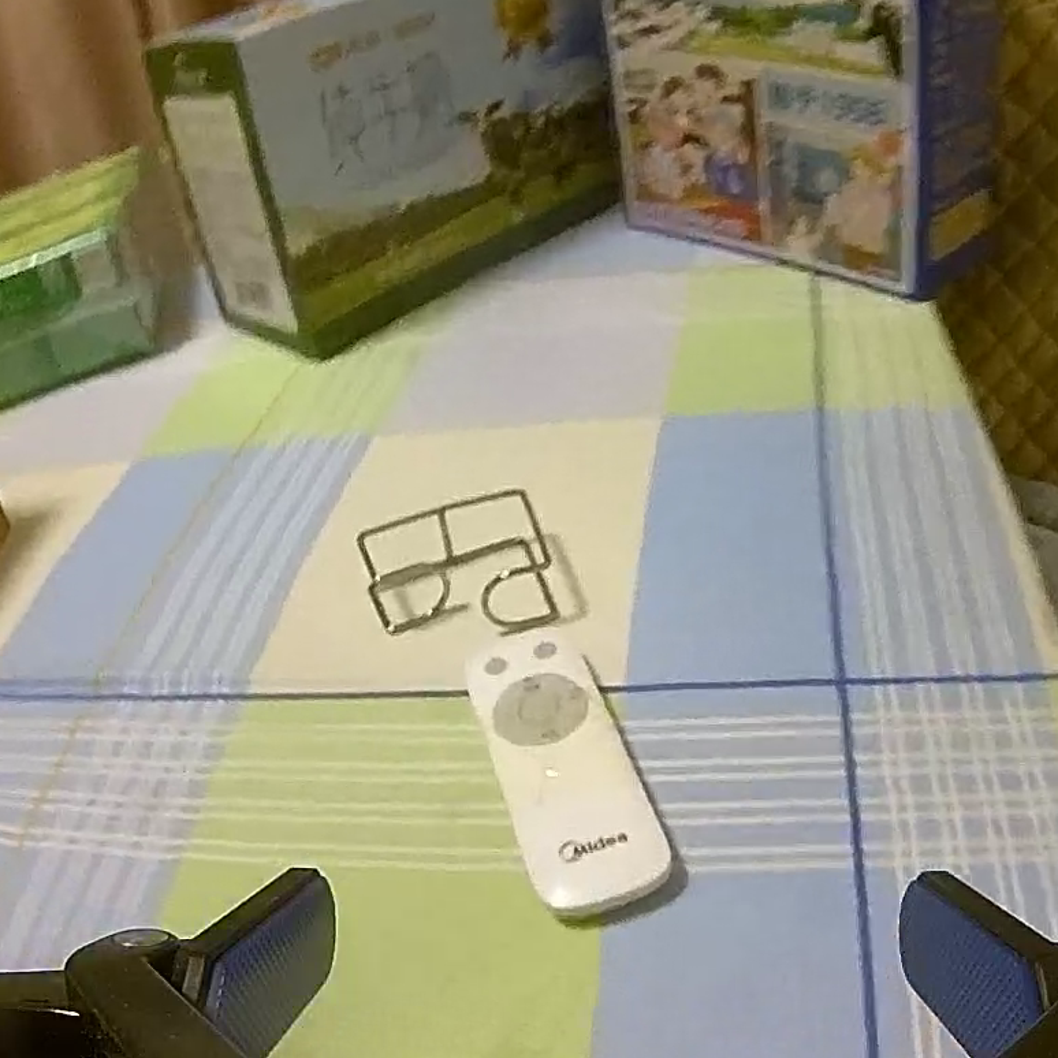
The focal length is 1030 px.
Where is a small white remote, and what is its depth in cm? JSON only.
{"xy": [587, 826], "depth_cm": 30.4}
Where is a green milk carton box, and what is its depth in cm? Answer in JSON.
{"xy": [373, 134], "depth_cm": 52.3}
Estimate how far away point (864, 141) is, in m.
0.500
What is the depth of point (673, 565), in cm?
40.6
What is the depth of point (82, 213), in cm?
58.9
